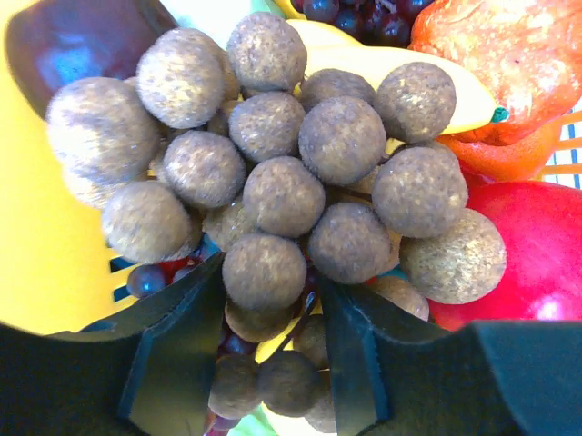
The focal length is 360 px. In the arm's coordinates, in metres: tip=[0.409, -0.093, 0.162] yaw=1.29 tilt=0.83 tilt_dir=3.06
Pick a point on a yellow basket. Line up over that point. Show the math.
Yellow basket: pixel (59, 277)
Where the gripper would land: (273, 262)
Error right in the picture: about -0.113 m
Error up in the picture: about -0.013 m
Picture right, in the arm's axes = (cos(yaw), sin(yaw)) = (cos(1.29), sin(1.29)) = (0.277, 0.961)
Picture up, in the arm's axes = (-sin(yaw), cos(yaw)) = (-0.961, 0.277)
Move = error right * picture right + error up * picture up = -0.113 * (0.277, 0.961) + (-0.013) * (-0.961, 0.277) = (-0.019, -0.112) m
Goal = tip + move = (0.409, -0.093) + (-0.019, -0.112) = (0.390, -0.205) m
Length of the move = sqrt((-0.019)^2 + (-0.112)^2) = 0.114 m
Lined up already (within 0.02 m)? 0.114 >= 0.02, so no
